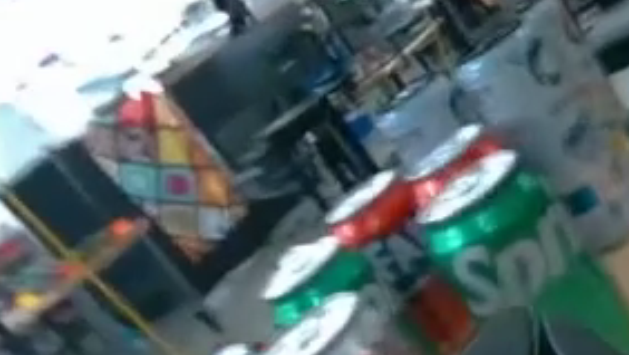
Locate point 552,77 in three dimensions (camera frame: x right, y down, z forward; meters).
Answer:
(0.145, -0.062, 0.429)

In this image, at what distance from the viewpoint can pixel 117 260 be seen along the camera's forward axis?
4371mm

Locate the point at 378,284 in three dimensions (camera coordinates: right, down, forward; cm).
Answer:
(3.6, 5.9, 39.7)

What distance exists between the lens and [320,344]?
284mm

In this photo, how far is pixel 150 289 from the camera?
4.41 m

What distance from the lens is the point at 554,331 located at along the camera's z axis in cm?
9.0

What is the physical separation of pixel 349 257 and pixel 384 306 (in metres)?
0.03

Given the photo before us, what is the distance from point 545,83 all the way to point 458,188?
5.20 inches

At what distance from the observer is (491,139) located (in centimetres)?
41.1

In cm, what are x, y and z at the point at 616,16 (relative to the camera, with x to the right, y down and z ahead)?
(44.4, -24.0, 101.4)

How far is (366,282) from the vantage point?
39.3cm

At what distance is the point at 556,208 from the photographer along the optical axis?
312 mm

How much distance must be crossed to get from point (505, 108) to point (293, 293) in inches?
6.63

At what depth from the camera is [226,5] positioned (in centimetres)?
498.6

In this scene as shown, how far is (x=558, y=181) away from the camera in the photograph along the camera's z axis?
436 millimetres

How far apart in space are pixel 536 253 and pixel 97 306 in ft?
13.77

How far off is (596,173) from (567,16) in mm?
119
